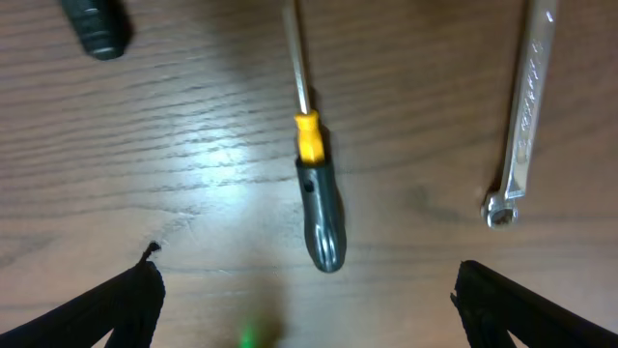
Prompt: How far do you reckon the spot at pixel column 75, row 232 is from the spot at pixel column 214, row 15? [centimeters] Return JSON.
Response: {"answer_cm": 14.9}

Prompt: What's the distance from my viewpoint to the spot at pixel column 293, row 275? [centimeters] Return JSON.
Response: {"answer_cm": 21.2}

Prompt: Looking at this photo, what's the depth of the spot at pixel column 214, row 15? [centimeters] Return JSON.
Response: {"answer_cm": 12.5}

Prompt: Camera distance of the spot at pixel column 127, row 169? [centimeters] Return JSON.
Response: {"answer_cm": 16.1}

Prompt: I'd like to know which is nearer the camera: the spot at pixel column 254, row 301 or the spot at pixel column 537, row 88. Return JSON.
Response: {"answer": "spot at pixel column 537, row 88"}

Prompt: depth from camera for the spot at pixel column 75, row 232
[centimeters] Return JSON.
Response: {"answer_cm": 18.1}

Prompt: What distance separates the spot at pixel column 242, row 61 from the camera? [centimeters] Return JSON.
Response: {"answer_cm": 13.5}

